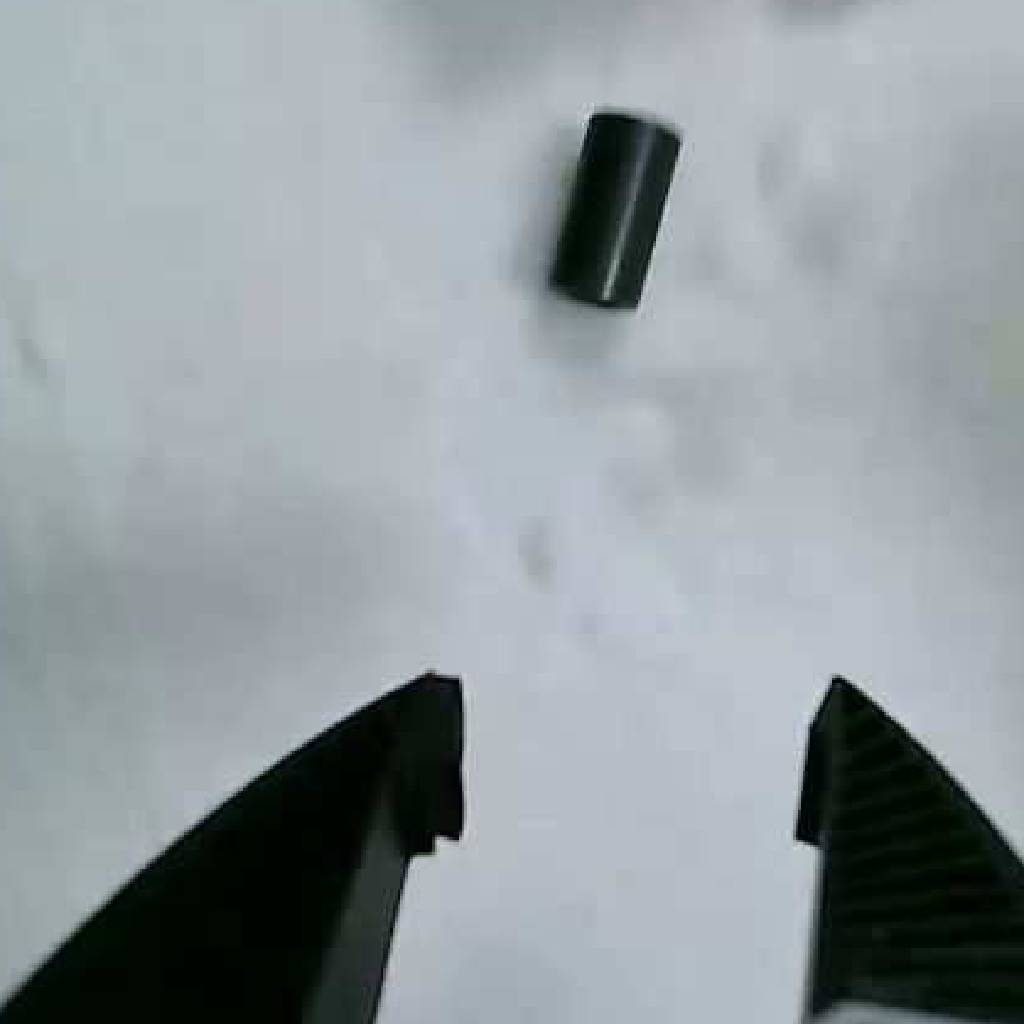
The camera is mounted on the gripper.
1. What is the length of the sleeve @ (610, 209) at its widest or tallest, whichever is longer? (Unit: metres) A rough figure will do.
roughly 0.04m
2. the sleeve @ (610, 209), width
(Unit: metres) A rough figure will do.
roughly 0.02m
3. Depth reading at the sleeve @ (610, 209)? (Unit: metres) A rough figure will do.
roughly 0.21m
